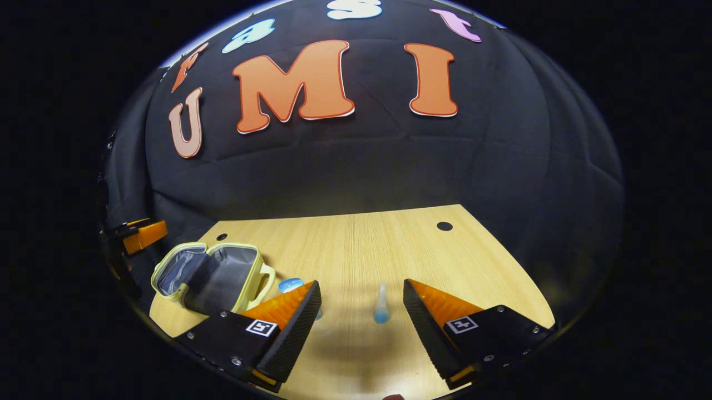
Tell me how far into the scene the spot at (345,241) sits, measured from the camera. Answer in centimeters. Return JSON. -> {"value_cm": 52.8}
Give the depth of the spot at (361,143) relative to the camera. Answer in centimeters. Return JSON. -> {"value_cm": 49.5}
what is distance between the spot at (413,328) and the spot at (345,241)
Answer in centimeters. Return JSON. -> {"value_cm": 34.2}
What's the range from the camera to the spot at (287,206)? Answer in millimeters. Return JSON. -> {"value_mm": 636}
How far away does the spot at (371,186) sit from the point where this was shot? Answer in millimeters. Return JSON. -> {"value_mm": 593}
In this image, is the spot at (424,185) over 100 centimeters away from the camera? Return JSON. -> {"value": false}
